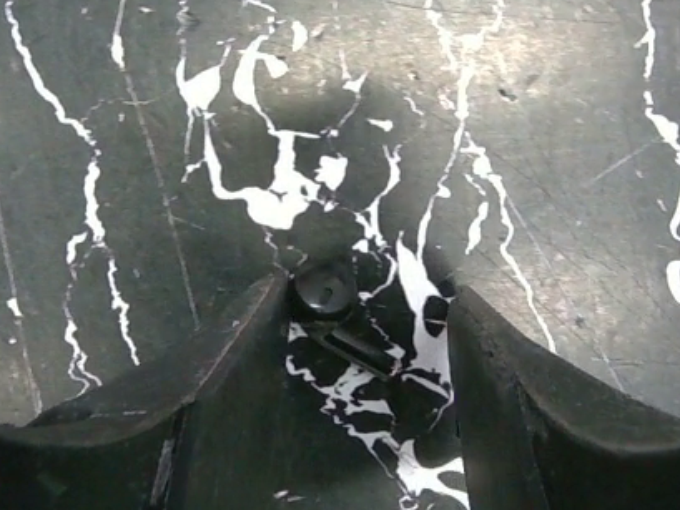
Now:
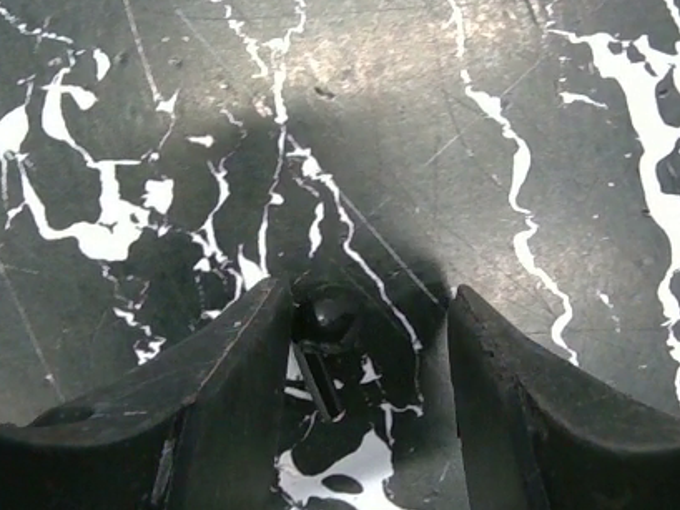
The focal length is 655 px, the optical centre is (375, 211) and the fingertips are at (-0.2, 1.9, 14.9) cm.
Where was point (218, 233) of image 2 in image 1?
[382, 217]
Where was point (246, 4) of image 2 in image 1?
out of view
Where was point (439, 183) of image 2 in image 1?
[604, 200]
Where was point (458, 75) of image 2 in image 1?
[641, 95]
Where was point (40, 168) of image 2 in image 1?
[224, 129]
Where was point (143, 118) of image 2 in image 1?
[329, 95]
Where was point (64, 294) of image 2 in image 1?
[225, 254]
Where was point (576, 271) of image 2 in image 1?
out of view
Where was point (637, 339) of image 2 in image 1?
out of view
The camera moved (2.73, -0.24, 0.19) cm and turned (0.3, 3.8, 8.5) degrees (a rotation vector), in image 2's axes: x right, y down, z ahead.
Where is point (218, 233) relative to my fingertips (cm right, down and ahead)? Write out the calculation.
Match in image 1: (382, 217)
Lens distortion: small
Without the rotation = (382, 217) rotated by (-0.3, -3.8, -8.5) degrees = (340, 223)
Disparity in x = 340 − 218 = 122 px
Pixels from centre = 340 − 375 = -35 px
Depth = (focal length × move right − pixels from centre × move ahead) / disparity = (655 × 2.73 − (-35) × 0.19) / 122 = (1788.15 − (-6.65)) / 122 = 1794.8 / 122 = 14.7 cm
Right of the camera = (x − centre x) × depth / focal length = (218 − 375) × 14.7 / 655 = -3.5 cm
Down from the camera = (y − centre y) × depth / focal length = (233 − 211) × 14.7 / 655 = 0.5 cm
Offset = (right, down, depth) − fingertips = (-3.5, 0.5, 14.7) − (-0.2, 1.9, 14.9) = (-3.3, -1.4, -0.2) cm
Would the fingertips close on that exact spot? maybe
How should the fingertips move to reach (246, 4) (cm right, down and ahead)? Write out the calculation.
Match in image 1: out of view, so can't triangulate
Estimated depth ≈ 14.2 cm
Right of the camera = (x − centre x) × depth / focal length = (246 − 375) × 14.2 / 655 = -2.8 cm
Down from the camera = (y − centre y) × depth / focal length = (4 − 211) × 14.2 / 655 = -4.5 cm
Offset = (right, down, depth) − fingertips = (-2.8, -4.5, 14.2) − (-0.2, 1.9, 14.9) = (-2.6, -6.4, -0.7) cm
Would the fingertips close on that exact spot? no
